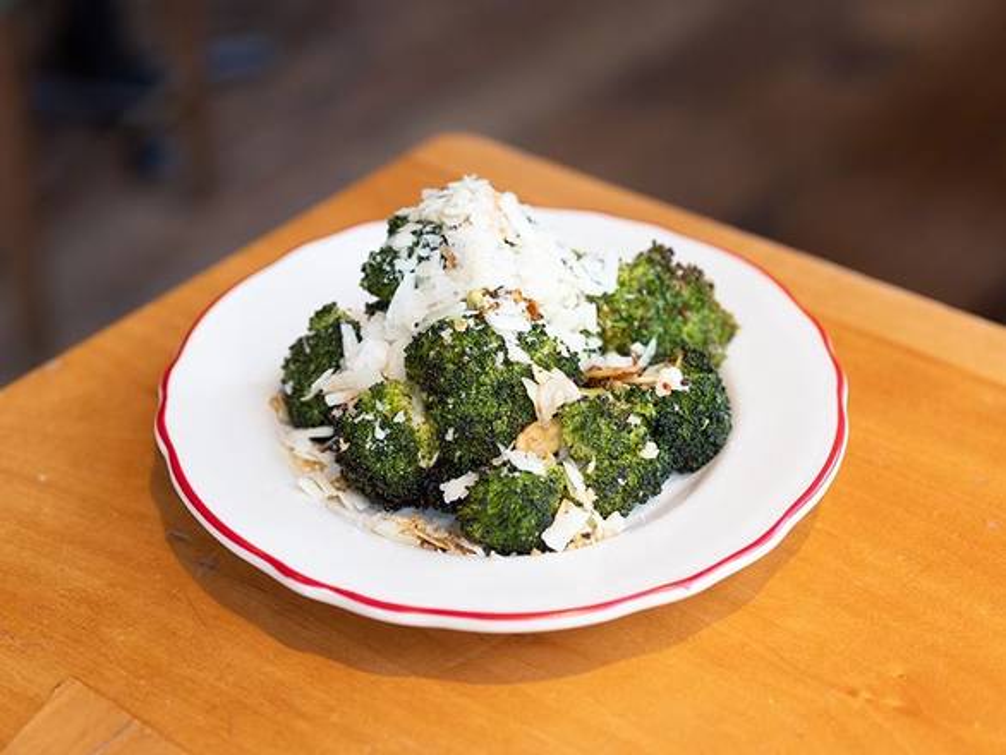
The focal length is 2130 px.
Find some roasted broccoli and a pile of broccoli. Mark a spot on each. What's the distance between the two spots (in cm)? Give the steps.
Roasted broccoli: pixel (472, 388), depth ≈ 71.9 cm
Pile of broccoli: pixel (500, 407), depth ≈ 72.1 cm
Offset in the image plane ≈ 1.1 cm
Depth offset = 72.1 − 71.9 = 0.2 cm
Straight-line distance = √(offset in the image plane² + depth offset²) = √(1.1² + 0.2²) = 1.1 cm
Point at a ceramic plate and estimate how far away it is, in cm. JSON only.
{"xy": [517, 585], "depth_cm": 68.3}
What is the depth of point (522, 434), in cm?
72.5
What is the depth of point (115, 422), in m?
0.807
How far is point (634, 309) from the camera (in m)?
0.778
